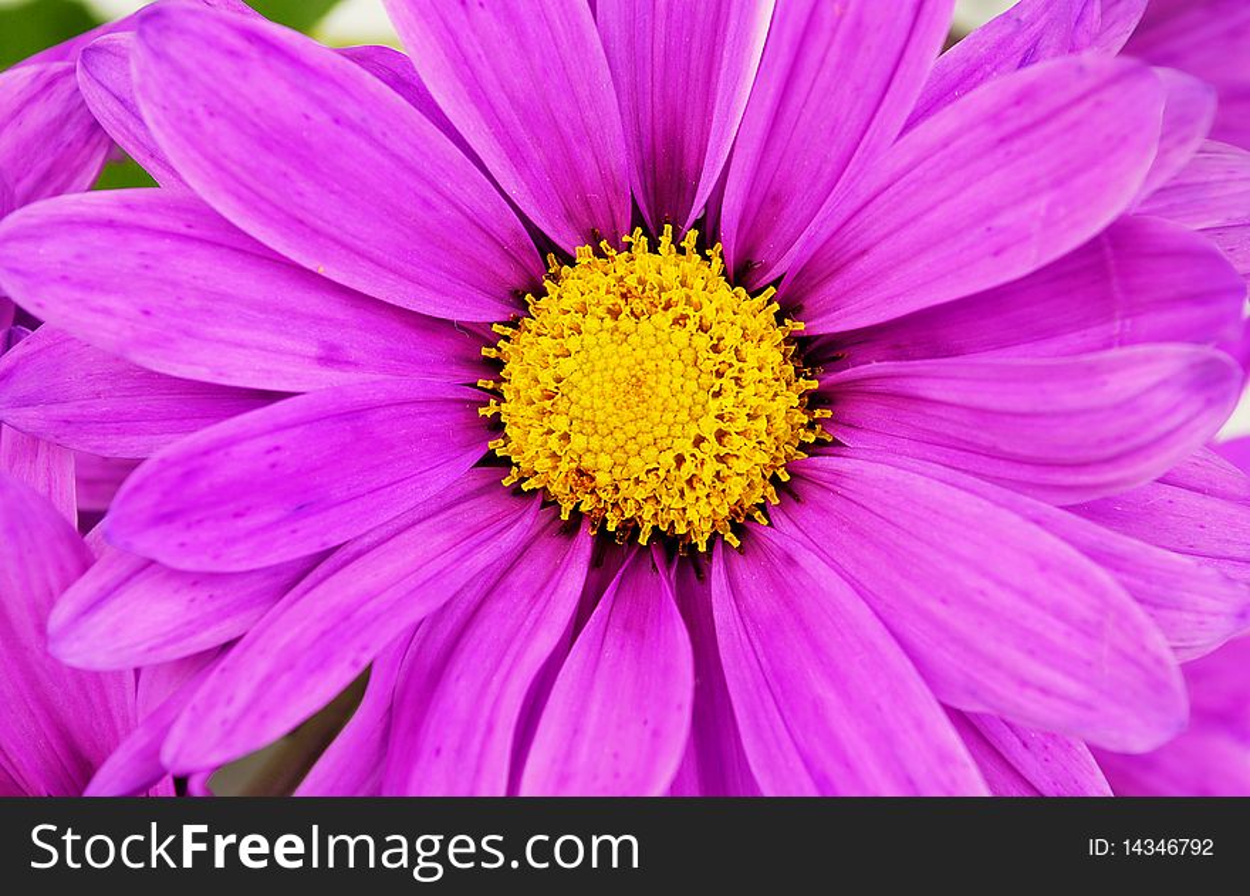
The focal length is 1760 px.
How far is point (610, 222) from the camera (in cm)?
10.2
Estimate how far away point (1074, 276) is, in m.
0.092
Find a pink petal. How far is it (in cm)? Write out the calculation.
Pixel: (299, 476)
Edge pixels: (108, 533), (480, 419)
Apparent size = √((480 − 108)² + (533 − 419)²) = 389 px
Actual size ≈ 2.1 cm
Distance from the camera = focal length × actual size / apparent size = 1760 × 2.1 / 389 = 9.5 cm
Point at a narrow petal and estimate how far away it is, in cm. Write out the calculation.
Pixel: (1043, 413)
Edge pixels: (833, 416), (1230, 411)
Apparent size = √((1230 − 833)² + (416 − 411)²) = 397 px
Actual size ≈ 2.0 cm
Distance from the camera = focal length × actual size / apparent size = 1760 × 2.0 / 397 = 8.9 cm
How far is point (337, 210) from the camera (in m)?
0.095
